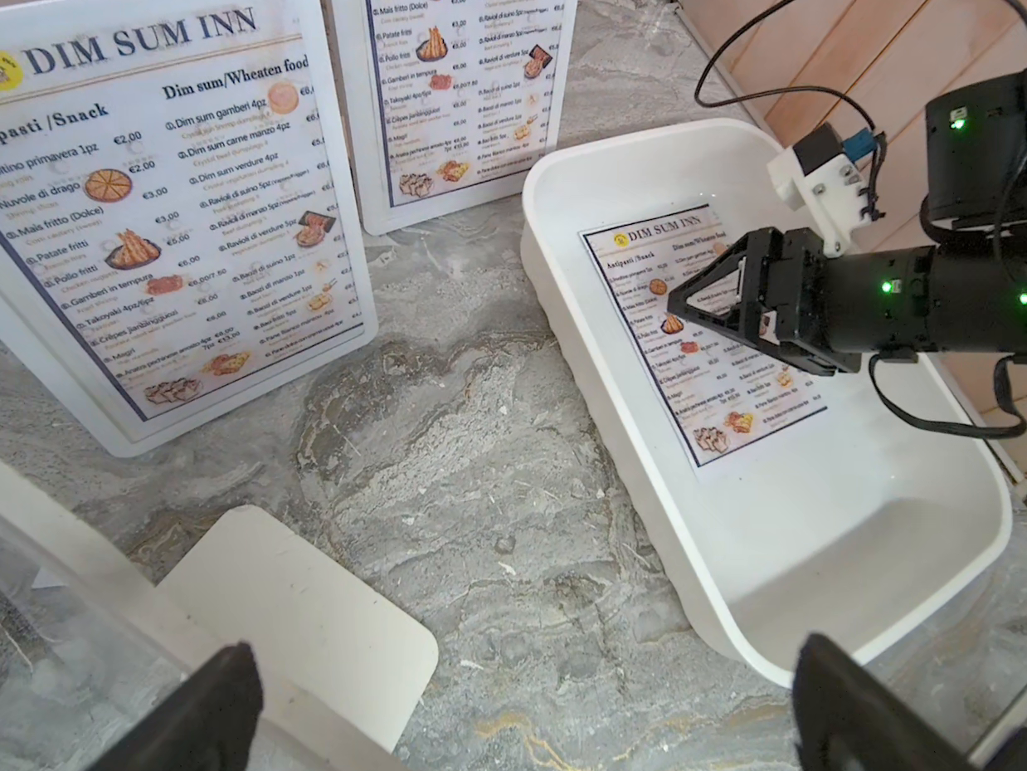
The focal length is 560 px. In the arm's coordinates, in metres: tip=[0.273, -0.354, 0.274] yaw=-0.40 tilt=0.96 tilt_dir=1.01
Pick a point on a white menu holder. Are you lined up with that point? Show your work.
White menu holder: at (92, 146)
Going straight down, the gripper lands at: (422, 654)
Error right in the image ~ -0.149 m
Error up in the image ~ 0.163 m
Image right, in the arm's axes = (cos(yaw), sin(yaw)) = (cos(-0.40), sin(-0.40)) = (0.921, -0.389)
Image up, in the arm's axes = (-sin(yaw), cos(yaw)) = (0.389, 0.921)
Move = error right * image right + error up * image up = -0.149 * (0.921, -0.389) + 0.163 * (0.389, 0.921) = (-0.074, 0.208) m
Goal = tip + move = (0.273, -0.354) + (-0.074, 0.208) = (0.199, -0.146) m
Length of the move = sqrt((-0.074)**2 + 0.208**2) = 0.221 m
Lined up (within 0.02 m)? 0.221 >= 0.02, so no
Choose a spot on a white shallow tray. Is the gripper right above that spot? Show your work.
White shallow tray: at (833, 530)
Going straight down, the gripper lands at: (422, 654)
Error right in the image ~ 0.293 m
Error up in the image ~ 0.075 m
Image right, in the arm's axes = (cos(yaw), sin(yaw)) = (cos(-0.40), sin(-0.40)) = (0.921, -0.389)
Image up, in the arm's axes = (-sin(yaw), cos(yaw)) = (0.389, 0.921)
Move = error right * image right + error up * image up = 0.293 * (0.921, -0.389) + 0.075 * (0.389, 0.921) = (0.299, -0.045) m
Goal = tip + move = (0.273, -0.354) + (0.299, -0.045) = (0.572, -0.399) m
Length of the move = sqrt(0.299**2 + (-0.045)**2) = 0.302 m
Lined up (within 0.02 m)? 0.302 >= 0.02, so no
